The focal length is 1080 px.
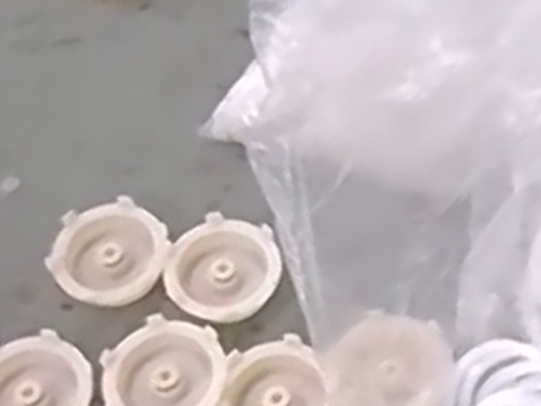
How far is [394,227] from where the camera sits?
18.23 inches

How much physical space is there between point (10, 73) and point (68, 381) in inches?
8.06

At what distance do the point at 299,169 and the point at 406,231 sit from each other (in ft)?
0.18

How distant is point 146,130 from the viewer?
1.938 feet

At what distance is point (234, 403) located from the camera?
489 millimetres

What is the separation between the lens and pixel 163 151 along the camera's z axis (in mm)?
582

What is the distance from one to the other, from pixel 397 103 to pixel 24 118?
0.23 meters

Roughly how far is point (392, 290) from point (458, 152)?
0.227 ft

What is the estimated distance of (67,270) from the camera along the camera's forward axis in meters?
0.53

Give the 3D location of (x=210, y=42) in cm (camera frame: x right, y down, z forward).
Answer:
(-3.3, -8.9, 61.7)

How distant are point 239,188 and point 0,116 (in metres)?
0.14

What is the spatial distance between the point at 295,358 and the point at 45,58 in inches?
9.89

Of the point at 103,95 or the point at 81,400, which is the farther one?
the point at 103,95

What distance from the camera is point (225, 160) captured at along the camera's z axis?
0.57 m

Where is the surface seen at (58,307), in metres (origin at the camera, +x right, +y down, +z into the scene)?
(-0.101, 0.051, 0.530)

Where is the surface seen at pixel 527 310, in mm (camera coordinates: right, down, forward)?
(111, 46, 457)

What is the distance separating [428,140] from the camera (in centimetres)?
48.3

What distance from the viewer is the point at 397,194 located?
0.49 metres

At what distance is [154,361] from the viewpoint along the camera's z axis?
1.666 feet
